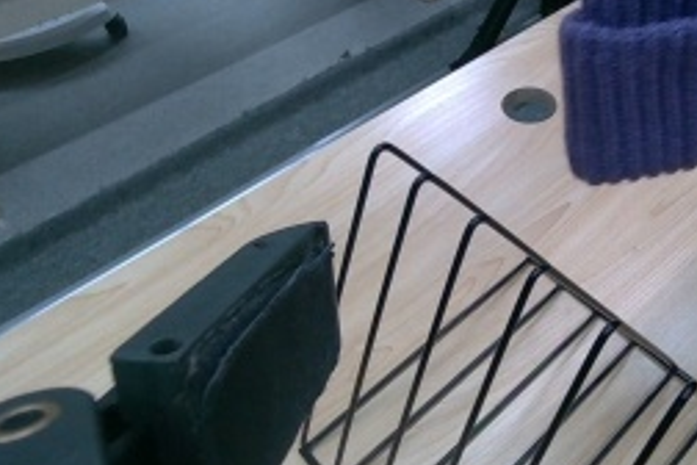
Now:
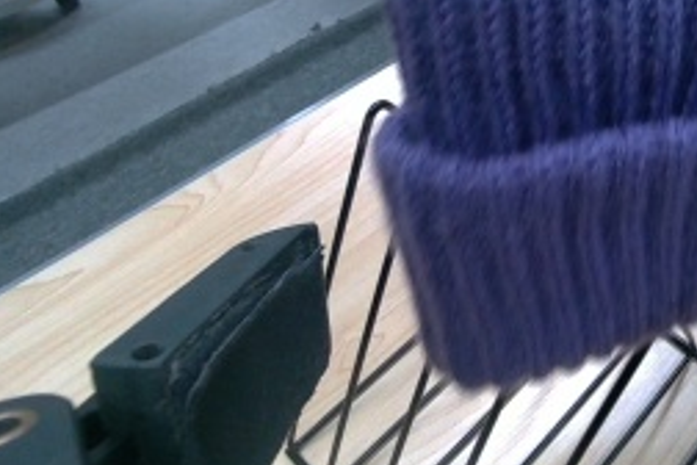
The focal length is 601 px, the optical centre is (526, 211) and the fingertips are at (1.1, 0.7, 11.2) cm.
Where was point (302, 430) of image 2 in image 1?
[313, 432]
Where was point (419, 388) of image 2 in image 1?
[407, 405]
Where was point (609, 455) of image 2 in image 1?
out of view
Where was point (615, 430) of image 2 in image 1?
[592, 447]
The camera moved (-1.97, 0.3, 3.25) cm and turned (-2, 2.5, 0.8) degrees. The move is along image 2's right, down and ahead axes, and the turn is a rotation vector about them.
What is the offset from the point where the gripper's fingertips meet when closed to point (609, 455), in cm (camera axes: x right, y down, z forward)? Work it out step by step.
In image 1: out of view, so can't triangulate
Depth by eye ~ 30.8 cm
Right of the camera = (x - centre x) * depth / focal length = (609 - 526) * 30.8 / 601 = 4.3 cm
Down from the camera = (y - centre y) * depth / focal length = (455 - 211) * 30.8 / 601 = 12.5 cm
Offset = (right, down, depth) - fingertips = (4.3, 12.5, 30.8) - (1.1, 0.7, 11.2) = (3.2, 11.8, 19.6) cm
Between the fingers? no
